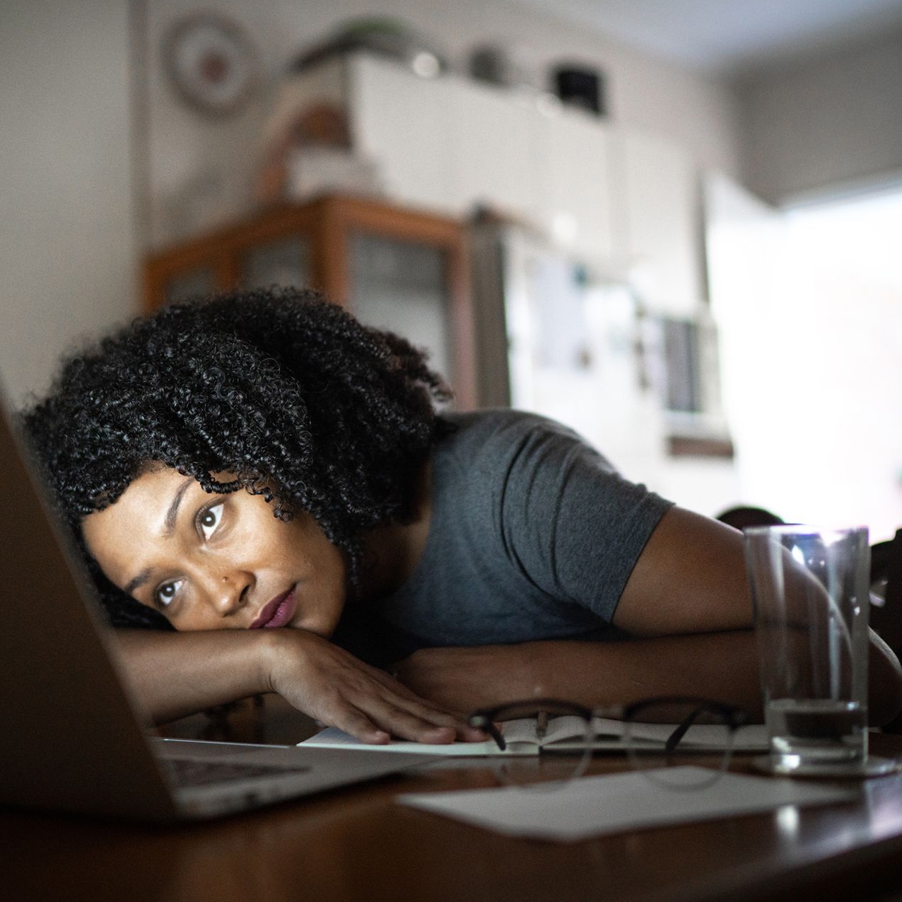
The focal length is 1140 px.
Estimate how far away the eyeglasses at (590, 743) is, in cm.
66.3
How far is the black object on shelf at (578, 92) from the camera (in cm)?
401.6
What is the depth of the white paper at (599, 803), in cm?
49.2
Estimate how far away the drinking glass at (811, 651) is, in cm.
57.1
